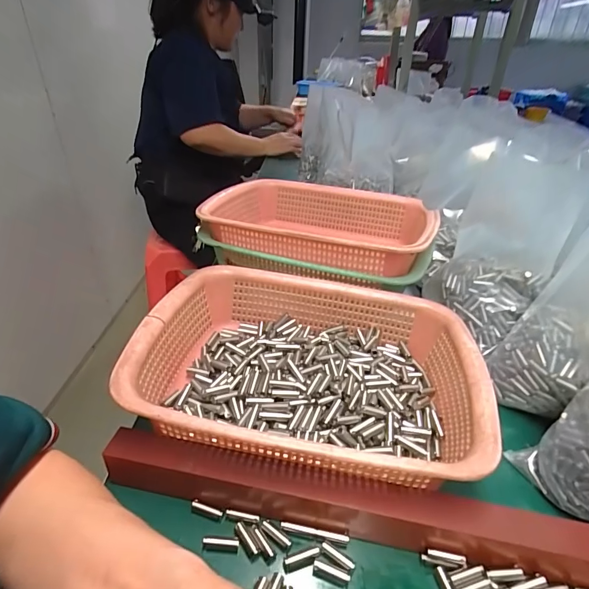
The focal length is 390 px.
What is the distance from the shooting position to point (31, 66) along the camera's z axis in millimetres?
1056

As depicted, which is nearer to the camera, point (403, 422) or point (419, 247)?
point (403, 422)

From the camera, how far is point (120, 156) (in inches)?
47.08

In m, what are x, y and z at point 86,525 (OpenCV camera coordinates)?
(-0.124, 0.138, 0.236)

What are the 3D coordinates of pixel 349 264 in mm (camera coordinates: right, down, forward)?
(64, -34, 454)

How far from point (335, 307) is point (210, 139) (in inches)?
30.05

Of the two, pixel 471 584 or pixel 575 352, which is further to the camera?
pixel 575 352

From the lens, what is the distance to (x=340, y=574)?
26.3 centimetres

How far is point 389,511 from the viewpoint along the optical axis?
0.269 meters

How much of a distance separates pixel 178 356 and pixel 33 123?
119.1cm

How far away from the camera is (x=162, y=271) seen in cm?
131.3

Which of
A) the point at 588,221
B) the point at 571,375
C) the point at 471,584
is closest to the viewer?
the point at 471,584

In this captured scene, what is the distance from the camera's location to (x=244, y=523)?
0.941ft

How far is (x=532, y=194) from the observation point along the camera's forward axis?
422mm

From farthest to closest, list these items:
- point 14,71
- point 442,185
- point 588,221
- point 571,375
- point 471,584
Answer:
point 14,71 > point 442,185 > point 588,221 > point 571,375 > point 471,584

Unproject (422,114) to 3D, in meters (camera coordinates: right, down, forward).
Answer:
(0.235, -0.332, 0.727)

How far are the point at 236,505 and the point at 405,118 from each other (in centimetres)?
69.1

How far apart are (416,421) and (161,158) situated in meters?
1.051

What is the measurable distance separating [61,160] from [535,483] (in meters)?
1.447

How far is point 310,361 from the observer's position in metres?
0.389

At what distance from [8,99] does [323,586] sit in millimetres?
1446

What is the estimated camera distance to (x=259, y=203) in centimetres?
64.1

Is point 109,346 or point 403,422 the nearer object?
point 403,422
